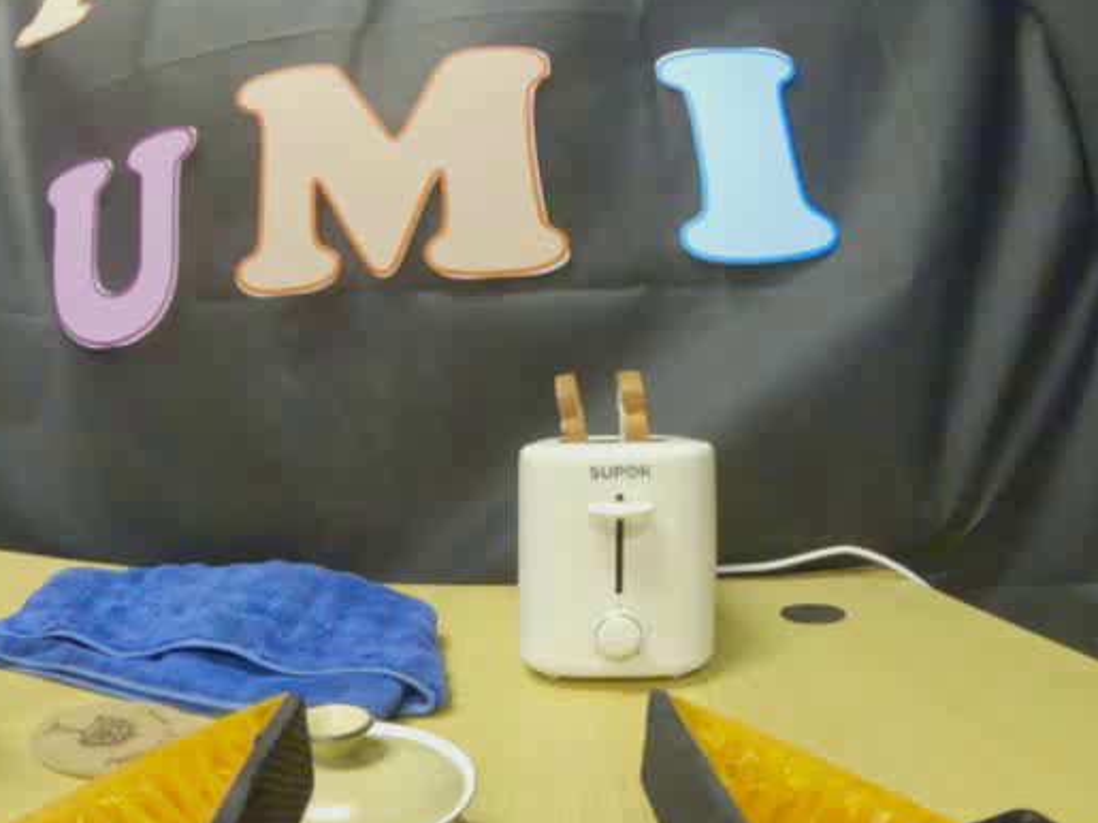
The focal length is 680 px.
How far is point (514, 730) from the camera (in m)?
0.38
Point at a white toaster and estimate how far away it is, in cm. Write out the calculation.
Position in the image: (615, 497)
Edge pixels: (519, 556), (715, 556)
Size in pixels = 715 - 519 = 196 px
Real size ≈ 13.8 cm
Depth = focal length × real size / size in pixels = 680 × 13.8 / 196 = 47.9 cm
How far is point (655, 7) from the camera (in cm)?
75.3
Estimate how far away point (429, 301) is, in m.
0.80
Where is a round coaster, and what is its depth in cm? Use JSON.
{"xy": [103, 732], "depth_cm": 31.3}
